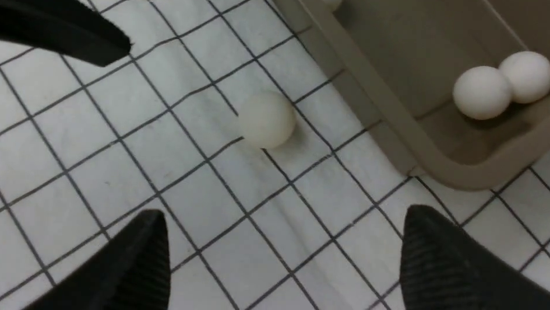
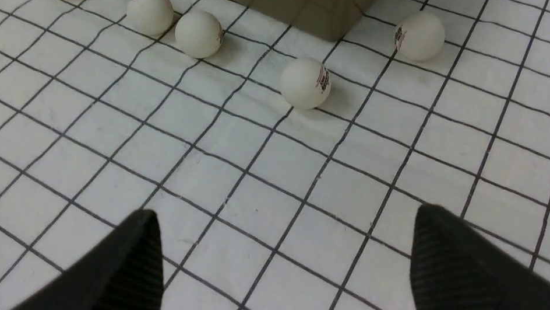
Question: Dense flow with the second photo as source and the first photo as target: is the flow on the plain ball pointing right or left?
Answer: right

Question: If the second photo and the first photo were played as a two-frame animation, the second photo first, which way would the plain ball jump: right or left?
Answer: right

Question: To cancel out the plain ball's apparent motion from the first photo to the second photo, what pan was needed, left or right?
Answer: left

